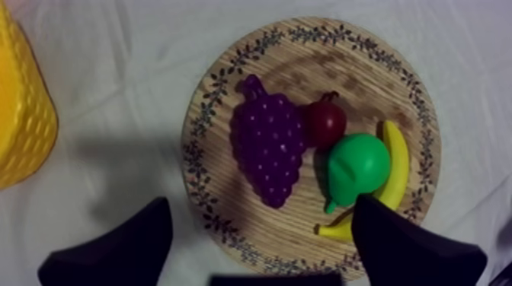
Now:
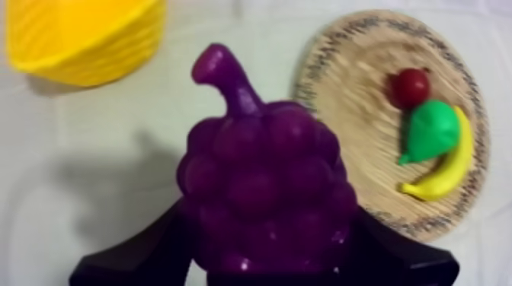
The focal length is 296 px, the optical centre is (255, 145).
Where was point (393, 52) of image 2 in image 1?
[301, 70]
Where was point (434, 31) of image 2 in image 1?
[358, 27]
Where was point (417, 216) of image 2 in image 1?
[342, 256]
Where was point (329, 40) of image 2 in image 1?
[214, 81]
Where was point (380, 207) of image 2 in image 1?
[293, 255]
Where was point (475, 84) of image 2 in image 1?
[417, 82]
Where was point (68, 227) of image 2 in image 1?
out of view
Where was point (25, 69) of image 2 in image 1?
out of view
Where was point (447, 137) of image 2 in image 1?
[364, 178]
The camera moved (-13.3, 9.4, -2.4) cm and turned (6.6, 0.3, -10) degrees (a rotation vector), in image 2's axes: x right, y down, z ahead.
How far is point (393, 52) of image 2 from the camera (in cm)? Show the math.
In image 1: (301, 70)
Lens distortion: too large to triangulate
Estimated depth: about 37.1 cm
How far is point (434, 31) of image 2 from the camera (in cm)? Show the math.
In image 1: (358, 27)
Lens distortion: too large to triangulate
Estimated depth: about 37.8 cm
